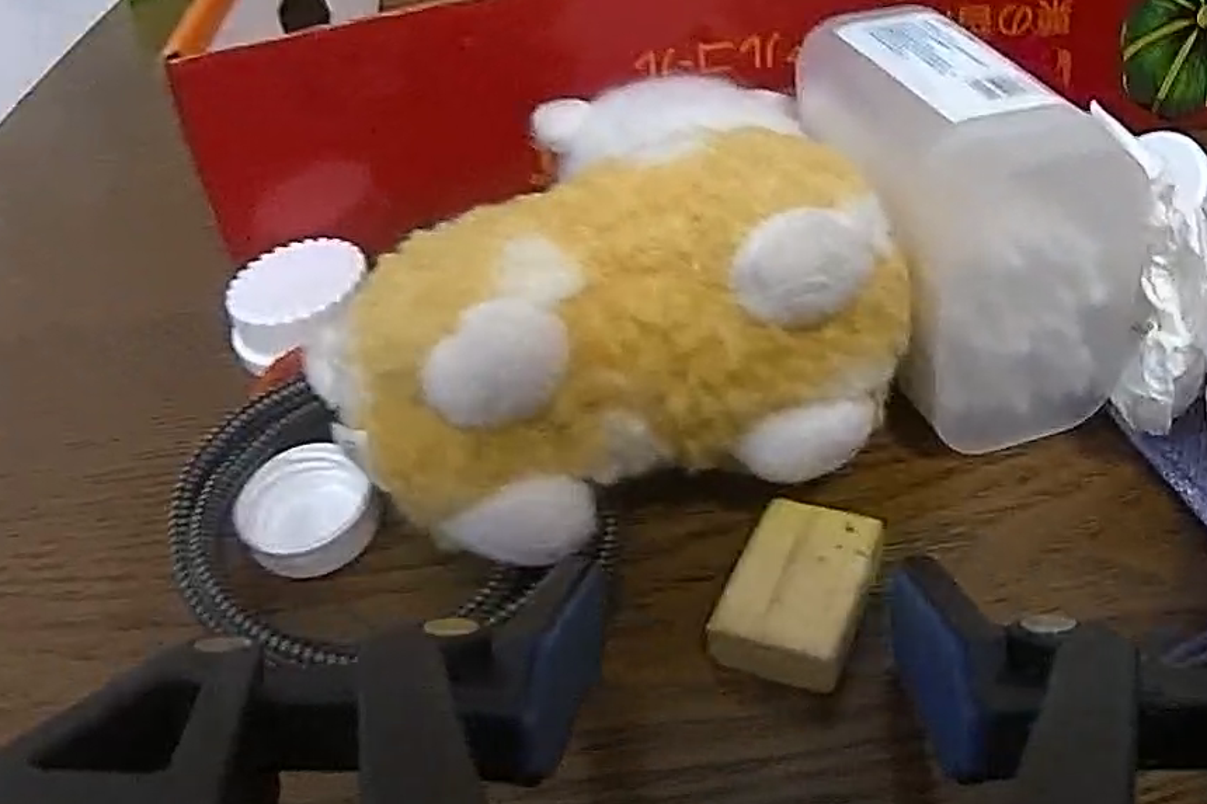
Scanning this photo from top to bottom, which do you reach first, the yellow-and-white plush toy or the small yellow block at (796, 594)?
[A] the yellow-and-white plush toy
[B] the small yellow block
[A] the yellow-and-white plush toy
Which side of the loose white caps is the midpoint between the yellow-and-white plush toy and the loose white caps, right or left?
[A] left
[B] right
[B] right
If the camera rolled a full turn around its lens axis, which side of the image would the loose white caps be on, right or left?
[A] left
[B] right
[A] left
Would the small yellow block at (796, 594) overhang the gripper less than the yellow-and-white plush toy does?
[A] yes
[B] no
[A] yes
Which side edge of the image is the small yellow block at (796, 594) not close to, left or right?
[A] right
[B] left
[B] left
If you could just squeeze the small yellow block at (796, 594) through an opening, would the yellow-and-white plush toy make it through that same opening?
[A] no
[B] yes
[A] no
